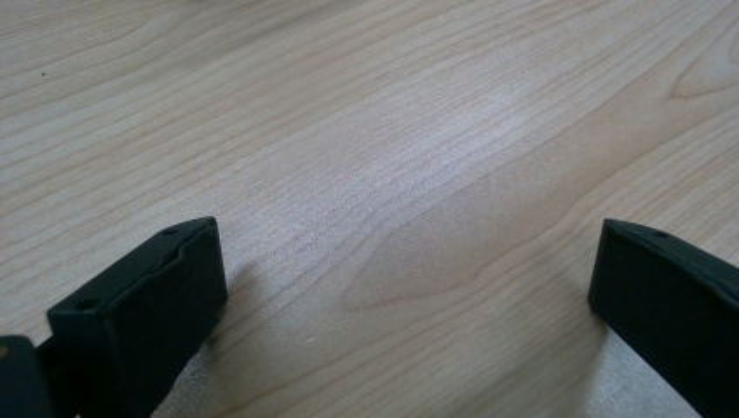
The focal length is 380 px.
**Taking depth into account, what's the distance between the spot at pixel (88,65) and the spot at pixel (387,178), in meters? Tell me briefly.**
I'd say 0.113 metres.

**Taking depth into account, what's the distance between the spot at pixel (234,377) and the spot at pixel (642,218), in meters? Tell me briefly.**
I'd say 0.117 metres.

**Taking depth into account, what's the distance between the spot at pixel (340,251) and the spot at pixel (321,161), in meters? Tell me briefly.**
I'd say 0.030 metres.

